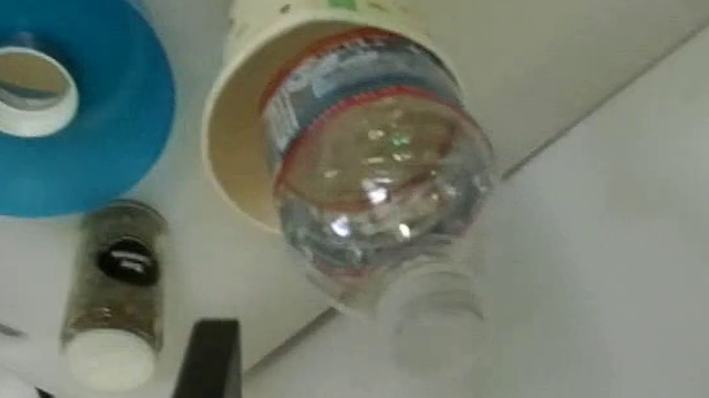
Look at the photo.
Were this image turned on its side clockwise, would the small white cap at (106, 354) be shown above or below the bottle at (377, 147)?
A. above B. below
A. above
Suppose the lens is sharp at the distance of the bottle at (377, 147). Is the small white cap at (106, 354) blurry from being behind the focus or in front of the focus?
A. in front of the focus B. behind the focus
B. behind the focus
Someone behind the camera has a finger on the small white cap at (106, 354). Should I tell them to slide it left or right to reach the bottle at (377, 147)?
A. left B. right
B. right
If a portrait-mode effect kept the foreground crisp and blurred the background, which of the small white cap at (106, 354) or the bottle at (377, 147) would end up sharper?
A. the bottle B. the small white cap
A. the bottle
